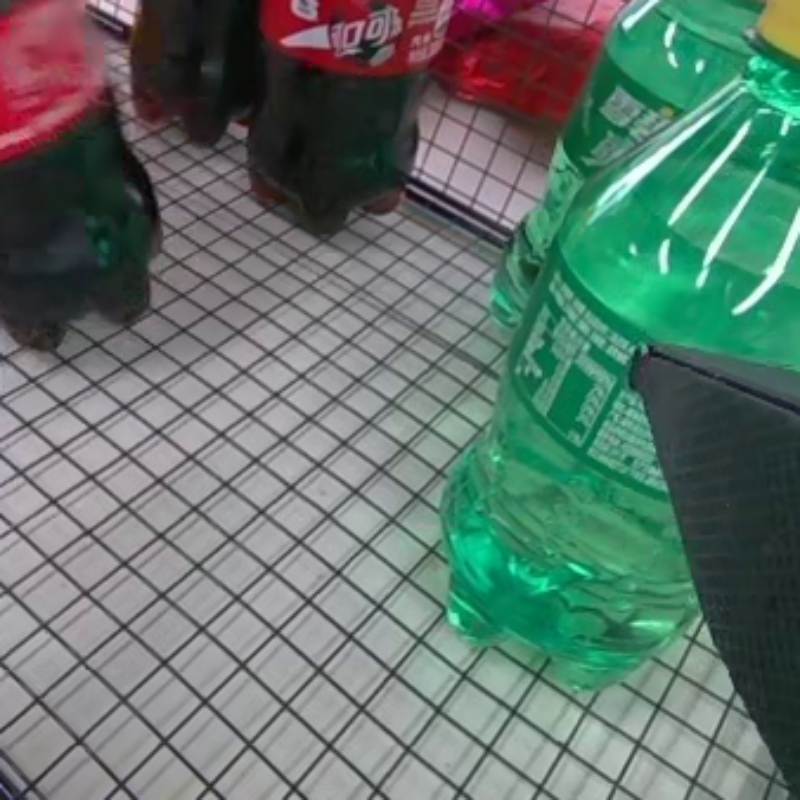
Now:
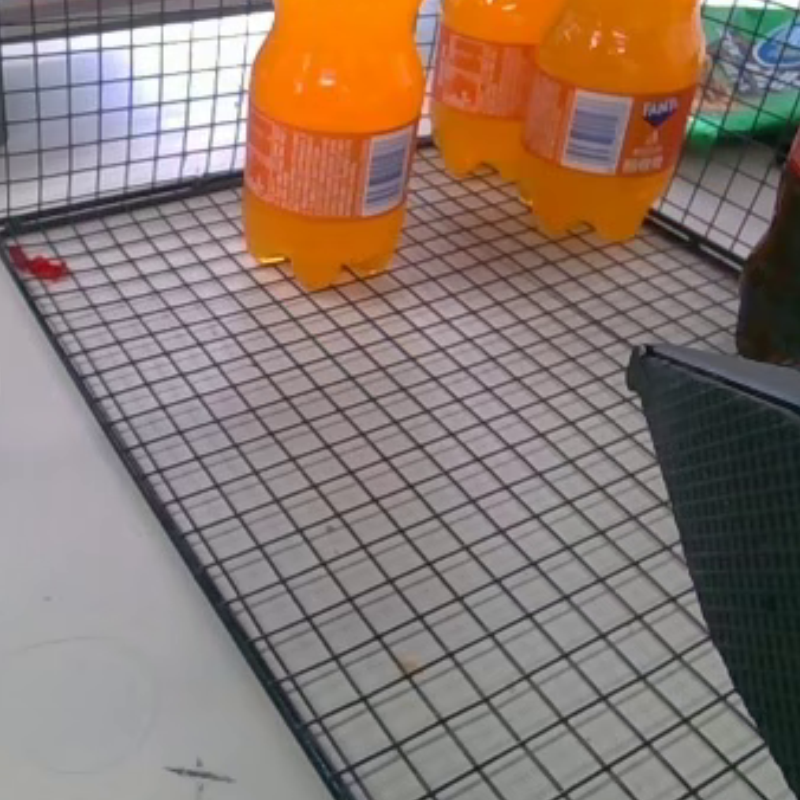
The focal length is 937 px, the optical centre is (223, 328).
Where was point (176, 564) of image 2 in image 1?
out of view
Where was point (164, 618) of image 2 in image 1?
out of view
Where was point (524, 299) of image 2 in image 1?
out of view
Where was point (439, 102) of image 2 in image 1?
out of view
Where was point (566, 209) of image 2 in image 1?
hidden
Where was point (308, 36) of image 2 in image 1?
out of view
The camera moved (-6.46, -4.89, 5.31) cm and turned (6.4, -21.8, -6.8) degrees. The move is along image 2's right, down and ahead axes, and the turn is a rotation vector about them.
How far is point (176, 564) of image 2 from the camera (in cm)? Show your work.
Match in image 1: out of view, so can't triangulate
Estimated depth ≈ 26.4 cm
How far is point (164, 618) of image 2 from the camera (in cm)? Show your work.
Match in image 1: out of view, so can't triangulate
Estimated depth ≈ 25.0 cm
